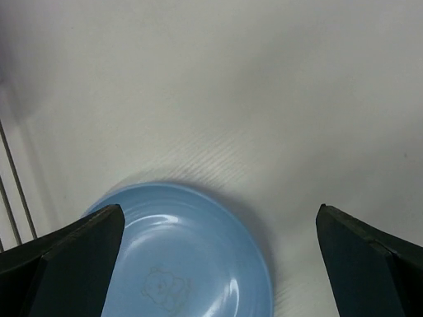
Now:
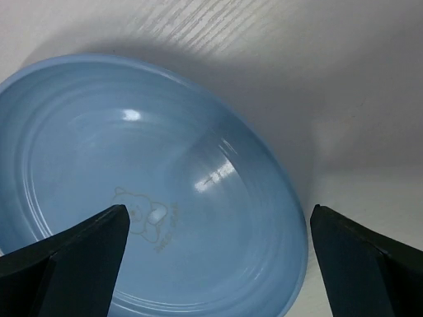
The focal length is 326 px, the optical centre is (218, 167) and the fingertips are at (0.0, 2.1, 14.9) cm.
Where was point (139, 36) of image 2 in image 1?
[180, 179]
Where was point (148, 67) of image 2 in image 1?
[182, 187]
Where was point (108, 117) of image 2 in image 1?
[154, 221]
